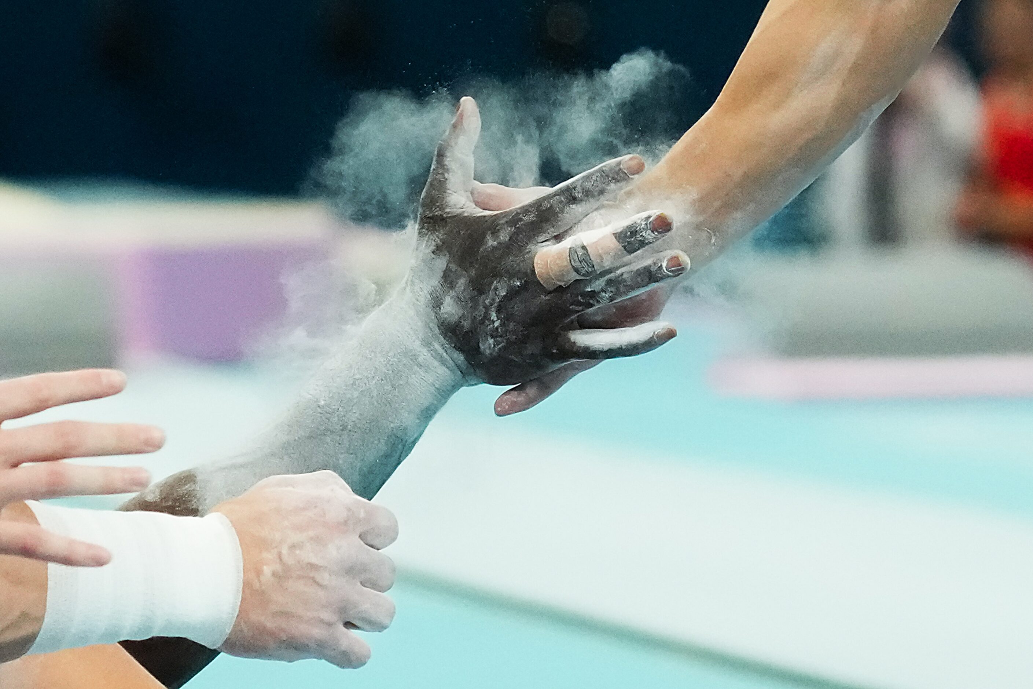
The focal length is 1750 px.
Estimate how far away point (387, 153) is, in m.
1.223
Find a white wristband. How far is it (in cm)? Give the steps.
Position in the image: (142, 578)
Edge pixels: (47, 589), (243, 572)
Size in pixels = sqrt((243 - 47)^2 + (589 - 572)^2) = 197 px
True size: about 9.5 cm
Distance = focal length * true size / size in pixels = 1750 * 9.5 / 197 = 84.4 cm
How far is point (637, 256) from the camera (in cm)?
94.2
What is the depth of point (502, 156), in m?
1.183
